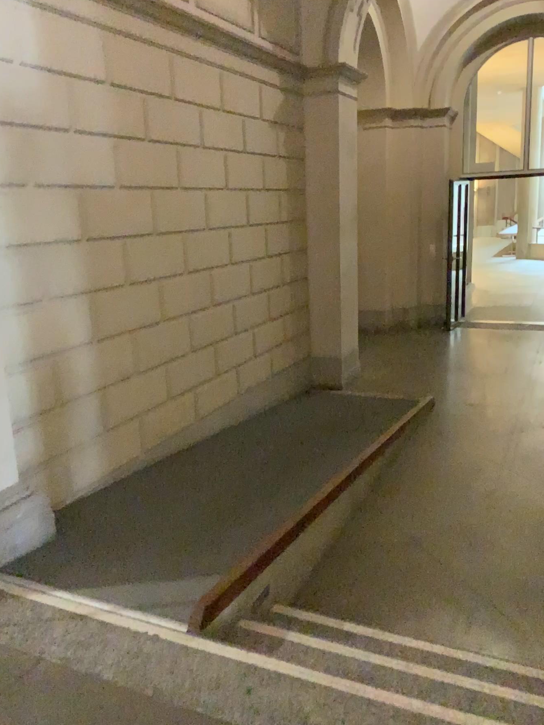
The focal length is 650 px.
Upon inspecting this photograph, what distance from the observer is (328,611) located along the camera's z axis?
2980 mm

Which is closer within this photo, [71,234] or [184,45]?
[71,234]

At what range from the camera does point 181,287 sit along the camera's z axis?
445 cm

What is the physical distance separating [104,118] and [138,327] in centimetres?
122

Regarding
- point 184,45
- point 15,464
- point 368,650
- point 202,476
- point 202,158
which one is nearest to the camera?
point 368,650

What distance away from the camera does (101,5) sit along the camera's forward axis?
3557mm

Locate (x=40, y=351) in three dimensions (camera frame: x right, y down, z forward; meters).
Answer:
(-1.17, -0.06, 3.28)

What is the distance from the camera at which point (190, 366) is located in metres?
4.63

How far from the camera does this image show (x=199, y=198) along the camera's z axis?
15.1ft

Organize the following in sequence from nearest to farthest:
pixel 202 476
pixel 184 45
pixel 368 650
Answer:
pixel 368 650
pixel 202 476
pixel 184 45

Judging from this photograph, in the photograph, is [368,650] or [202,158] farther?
[202,158]

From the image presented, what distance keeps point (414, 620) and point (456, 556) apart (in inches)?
25.9

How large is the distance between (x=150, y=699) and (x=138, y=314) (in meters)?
2.45

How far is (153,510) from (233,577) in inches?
38.2

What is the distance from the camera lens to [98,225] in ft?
12.0

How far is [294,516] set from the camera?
3.21 meters

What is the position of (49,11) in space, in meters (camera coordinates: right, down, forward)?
(-1.11, -1.75, 3.23)

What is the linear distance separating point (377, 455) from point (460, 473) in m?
0.60

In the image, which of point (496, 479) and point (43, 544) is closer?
point (43, 544)

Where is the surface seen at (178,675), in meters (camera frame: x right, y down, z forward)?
(-0.31, 1.02, 2.13)

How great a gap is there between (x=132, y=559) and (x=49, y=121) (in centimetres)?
217

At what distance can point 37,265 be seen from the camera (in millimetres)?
3233

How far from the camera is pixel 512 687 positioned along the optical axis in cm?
222
